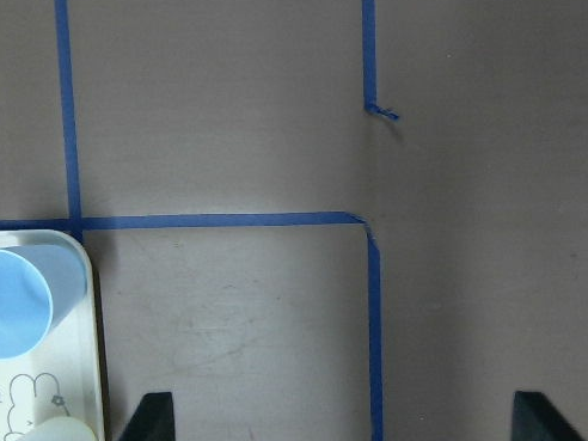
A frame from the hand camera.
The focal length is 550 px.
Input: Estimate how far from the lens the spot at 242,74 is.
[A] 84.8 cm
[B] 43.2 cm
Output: B
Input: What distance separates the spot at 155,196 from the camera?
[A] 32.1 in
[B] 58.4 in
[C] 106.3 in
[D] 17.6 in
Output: D
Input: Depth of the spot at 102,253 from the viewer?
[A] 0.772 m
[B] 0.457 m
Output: B
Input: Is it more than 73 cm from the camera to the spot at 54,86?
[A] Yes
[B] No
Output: B
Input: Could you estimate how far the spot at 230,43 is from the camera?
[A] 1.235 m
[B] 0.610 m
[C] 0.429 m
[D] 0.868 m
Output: C
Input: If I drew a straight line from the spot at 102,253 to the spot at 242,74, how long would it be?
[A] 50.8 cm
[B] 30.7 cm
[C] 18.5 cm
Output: C
